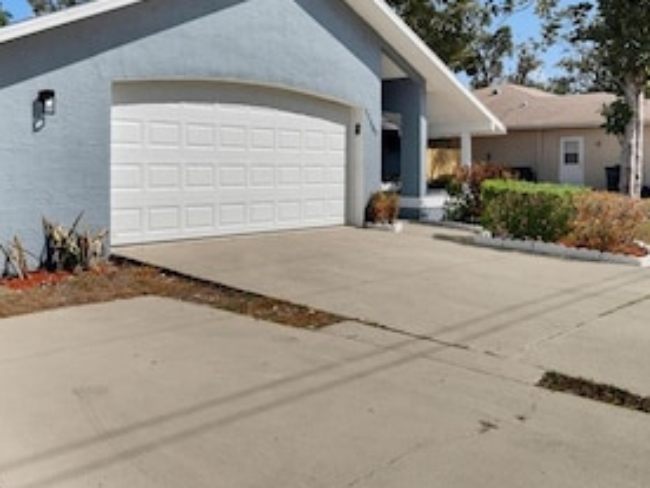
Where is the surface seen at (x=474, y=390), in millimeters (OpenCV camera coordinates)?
(968, 963, 4979)

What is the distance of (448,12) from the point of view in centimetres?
2432

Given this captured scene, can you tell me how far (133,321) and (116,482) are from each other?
3.13m

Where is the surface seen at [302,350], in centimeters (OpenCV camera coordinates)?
(-23, 84, 570)

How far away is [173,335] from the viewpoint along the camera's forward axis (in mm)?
5965

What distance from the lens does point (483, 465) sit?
151 inches

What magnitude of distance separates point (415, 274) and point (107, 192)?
4.26 metres

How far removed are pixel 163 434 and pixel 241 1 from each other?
8.11m

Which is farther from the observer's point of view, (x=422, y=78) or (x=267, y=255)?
(x=422, y=78)

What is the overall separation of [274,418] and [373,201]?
9116mm

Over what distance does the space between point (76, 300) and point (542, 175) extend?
23.8 m

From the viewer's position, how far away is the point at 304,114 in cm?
1204

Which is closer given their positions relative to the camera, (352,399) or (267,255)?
(352,399)

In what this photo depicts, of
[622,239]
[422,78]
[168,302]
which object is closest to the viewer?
[168,302]

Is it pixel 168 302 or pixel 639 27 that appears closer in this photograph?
pixel 168 302

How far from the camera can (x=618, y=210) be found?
10.9 metres

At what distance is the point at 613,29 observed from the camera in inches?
610

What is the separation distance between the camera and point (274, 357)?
18.0ft

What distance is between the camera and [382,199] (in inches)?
515

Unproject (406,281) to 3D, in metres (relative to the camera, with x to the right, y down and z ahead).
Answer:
(0.90, 0.41, 8.46)

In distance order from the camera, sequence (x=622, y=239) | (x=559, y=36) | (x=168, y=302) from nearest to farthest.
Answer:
(x=168, y=302), (x=622, y=239), (x=559, y=36)

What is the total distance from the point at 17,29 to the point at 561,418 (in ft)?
22.3

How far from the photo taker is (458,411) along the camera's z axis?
15.0 feet
